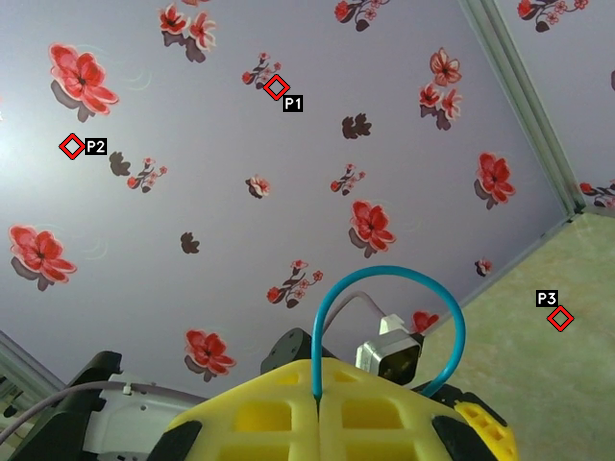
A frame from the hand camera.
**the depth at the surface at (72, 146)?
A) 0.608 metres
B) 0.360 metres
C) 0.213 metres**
A)

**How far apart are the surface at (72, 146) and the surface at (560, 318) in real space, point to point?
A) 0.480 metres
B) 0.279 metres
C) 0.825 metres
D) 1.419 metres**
C)

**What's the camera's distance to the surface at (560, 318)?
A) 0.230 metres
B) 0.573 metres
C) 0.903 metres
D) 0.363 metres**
B)

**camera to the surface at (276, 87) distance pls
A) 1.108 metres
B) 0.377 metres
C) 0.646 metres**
C)

